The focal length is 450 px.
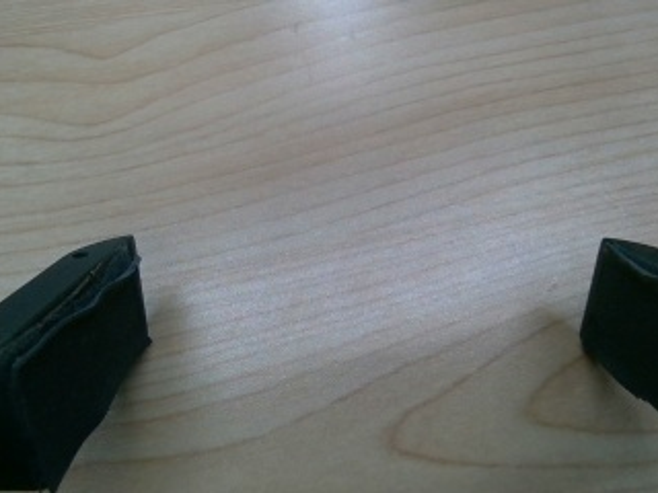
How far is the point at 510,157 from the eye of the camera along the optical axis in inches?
4.60

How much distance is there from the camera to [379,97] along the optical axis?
124 mm

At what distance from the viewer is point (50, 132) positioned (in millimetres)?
118

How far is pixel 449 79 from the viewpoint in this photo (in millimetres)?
127

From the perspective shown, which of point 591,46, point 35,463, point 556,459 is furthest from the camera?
point 591,46

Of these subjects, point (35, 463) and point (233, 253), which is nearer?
point (35, 463)

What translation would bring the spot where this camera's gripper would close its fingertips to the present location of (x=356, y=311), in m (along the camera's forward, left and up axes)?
(-0.014, 0.000, -0.007)

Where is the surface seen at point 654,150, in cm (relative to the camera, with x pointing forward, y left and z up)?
(11.8, -8.5, 2.5)

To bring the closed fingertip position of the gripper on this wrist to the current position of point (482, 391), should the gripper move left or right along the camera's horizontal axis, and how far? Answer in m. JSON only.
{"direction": "right", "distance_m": 0.025}

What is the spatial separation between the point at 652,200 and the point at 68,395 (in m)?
0.132

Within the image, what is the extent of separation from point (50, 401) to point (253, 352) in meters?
0.042

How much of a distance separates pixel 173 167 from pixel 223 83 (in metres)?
0.030

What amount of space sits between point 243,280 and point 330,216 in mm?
26

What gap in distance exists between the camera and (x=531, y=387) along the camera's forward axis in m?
0.093

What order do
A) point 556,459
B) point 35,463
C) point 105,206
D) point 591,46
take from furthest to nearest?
point 591,46 → point 105,206 → point 556,459 → point 35,463

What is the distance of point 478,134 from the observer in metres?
0.120

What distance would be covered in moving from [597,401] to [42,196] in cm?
13.7

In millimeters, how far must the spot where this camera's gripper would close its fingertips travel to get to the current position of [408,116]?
46

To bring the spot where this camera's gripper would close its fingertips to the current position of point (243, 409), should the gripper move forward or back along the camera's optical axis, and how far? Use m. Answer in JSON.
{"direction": "back", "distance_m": 0.023}

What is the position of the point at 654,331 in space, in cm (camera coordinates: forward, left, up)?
(7.1, -5.1, -1.3)

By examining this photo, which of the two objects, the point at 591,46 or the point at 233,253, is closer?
the point at 233,253

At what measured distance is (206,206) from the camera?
11.0cm

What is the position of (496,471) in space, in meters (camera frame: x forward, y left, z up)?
(0.087, -0.032, -0.044)

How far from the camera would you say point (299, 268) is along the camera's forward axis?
0.104 m

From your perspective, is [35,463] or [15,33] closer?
[35,463]

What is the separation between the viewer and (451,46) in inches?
5.21

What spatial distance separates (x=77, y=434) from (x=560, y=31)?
158mm
